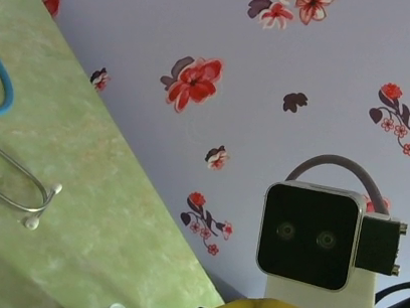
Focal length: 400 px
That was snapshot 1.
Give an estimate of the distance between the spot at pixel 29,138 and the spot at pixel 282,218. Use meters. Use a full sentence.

The distance from the spot at pixel 29,138 to the spot at pixel 282,218 is 0.412 metres.

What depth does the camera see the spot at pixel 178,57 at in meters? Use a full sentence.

The spot at pixel 178,57 lies at roughly 0.713 metres from the camera.

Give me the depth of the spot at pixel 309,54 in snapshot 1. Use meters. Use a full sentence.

The picture puts the spot at pixel 309,54 in snapshot 1 at a depth of 0.630 metres.

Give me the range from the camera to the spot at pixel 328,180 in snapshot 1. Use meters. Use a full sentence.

Seen from the camera, the spot at pixel 328,180 in snapshot 1 lies at a depth of 0.627 metres.

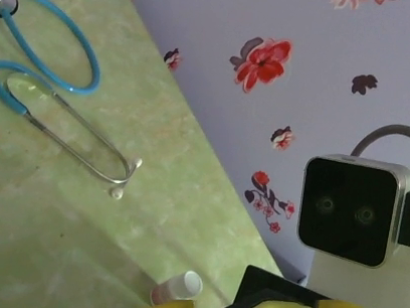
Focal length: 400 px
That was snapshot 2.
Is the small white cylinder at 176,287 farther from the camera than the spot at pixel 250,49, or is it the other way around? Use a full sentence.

Checking the small white cylinder at 176,287 against the spot at pixel 250,49, the farther from the camera turns out to be the spot at pixel 250,49.

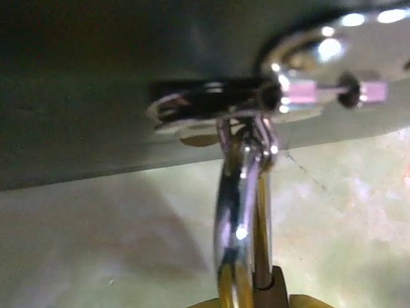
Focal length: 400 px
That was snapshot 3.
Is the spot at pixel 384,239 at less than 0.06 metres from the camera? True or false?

false

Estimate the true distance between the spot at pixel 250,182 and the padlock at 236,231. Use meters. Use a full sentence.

Measured point to point, the spot at pixel 250,182 and the padlock at 236,231 are 0.008 metres apart.

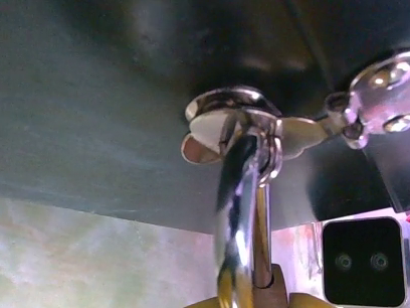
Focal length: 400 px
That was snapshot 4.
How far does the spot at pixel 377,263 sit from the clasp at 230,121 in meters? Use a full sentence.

A straight line from the clasp at 230,121 to the spot at pixel 377,263 would be 0.139 metres long.

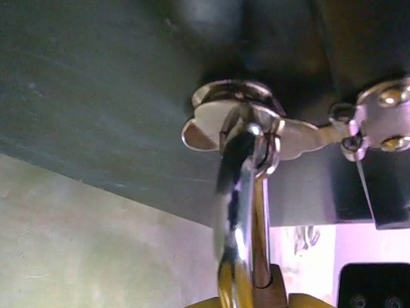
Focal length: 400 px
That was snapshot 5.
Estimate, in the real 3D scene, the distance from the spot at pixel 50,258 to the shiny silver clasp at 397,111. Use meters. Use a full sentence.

A string stretched from the spot at pixel 50,258 to the shiny silver clasp at 397,111 would measure 0.100 metres.

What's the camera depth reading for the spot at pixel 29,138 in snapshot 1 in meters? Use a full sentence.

The picture puts the spot at pixel 29,138 in snapshot 1 at a depth of 0.501 metres.

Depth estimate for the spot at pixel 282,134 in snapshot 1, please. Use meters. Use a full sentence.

The range from the camera to the spot at pixel 282,134 in snapshot 1 is 0.653 metres.

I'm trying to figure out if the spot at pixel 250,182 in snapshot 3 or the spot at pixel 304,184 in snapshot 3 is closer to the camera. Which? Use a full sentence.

In the comparison between the spot at pixel 250,182 in snapshot 3 and the spot at pixel 304,184 in snapshot 3, the closer to the camera is the spot at pixel 250,182 in snapshot 3.

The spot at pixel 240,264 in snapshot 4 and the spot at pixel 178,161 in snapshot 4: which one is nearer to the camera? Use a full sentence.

In the comparison between the spot at pixel 240,264 in snapshot 4 and the spot at pixel 178,161 in snapshot 4, the closer to the camera is the spot at pixel 240,264 in snapshot 4.

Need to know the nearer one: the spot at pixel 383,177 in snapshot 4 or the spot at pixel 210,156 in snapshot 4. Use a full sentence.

From the camera's viewpoint, the closer of the spot at pixel 383,177 in snapshot 4 and the spot at pixel 210,156 in snapshot 4 is the spot at pixel 210,156 in snapshot 4.

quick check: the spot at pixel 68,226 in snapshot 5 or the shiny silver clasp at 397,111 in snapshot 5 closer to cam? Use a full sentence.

Of the spot at pixel 68,226 in snapshot 5 and the shiny silver clasp at 397,111 in snapshot 5, the one in front from the camera's view is the shiny silver clasp at 397,111 in snapshot 5.

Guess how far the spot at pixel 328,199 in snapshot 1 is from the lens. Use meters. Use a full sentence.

Seen from the camera, the spot at pixel 328,199 in snapshot 1 lies at a depth of 0.161 metres.

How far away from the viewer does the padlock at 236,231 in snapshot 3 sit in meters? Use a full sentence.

Along the camera's viewing axis, the padlock at 236,231 in snapshot 3 is 0.060 metres out.

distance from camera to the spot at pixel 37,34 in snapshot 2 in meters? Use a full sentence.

The distance from the camera to the spot at pixel 37,34 in snapshot 2 is 0.510 metres.

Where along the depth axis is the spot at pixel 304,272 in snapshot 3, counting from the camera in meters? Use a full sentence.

From the lens, the spot at pixel 304,272 in snapshot 3 is about 0.121 metres away.

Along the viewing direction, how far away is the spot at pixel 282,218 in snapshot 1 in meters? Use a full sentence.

The spot at pixel 282,218 in snapshot 1 appears at a camera distance of 0.171 metres.

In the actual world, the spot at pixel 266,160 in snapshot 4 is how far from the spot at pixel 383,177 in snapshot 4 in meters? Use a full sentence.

The estimated distance from the spot at pixel 383,177 in snapshot 4 to the spot at pixel 266,160 in snapshot 4 is 0.064 metres.

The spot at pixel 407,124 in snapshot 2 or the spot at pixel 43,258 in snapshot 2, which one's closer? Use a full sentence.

Comparing how far the spot at pixel 43,258 in snapshot 2 and the spot at pixel 407,124 in snapshot 2 are from the camera, the nearer is the spot at pixel 43,258 in snapshot 2.

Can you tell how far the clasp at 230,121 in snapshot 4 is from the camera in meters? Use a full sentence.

Measured from the camera, the clasp at 230,121 in snapshot 4 is 0.074 metres away.

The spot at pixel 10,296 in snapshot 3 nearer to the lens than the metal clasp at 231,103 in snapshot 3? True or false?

false

